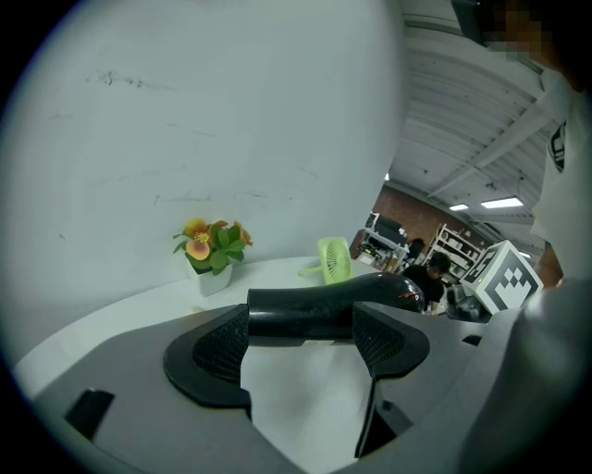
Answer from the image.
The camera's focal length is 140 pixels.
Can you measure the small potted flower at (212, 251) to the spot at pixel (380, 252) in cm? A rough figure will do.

443 centimetres

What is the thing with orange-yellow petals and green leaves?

It is a small flowering plant in a white pot.

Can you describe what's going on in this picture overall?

A gripper holds a smooth, shiny black object over a white surface, with a plant and a light green item near a pale wall. To the right, the view opens onto a large room with a high white ceiling, shelving and people in the background.

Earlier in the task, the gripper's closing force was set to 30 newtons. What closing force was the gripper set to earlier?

It was set to 30 newtons.

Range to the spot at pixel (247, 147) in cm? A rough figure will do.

21 centimetres

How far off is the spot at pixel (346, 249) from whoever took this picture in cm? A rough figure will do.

37 centimetres

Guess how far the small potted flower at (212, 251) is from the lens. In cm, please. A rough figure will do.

17 centimetres

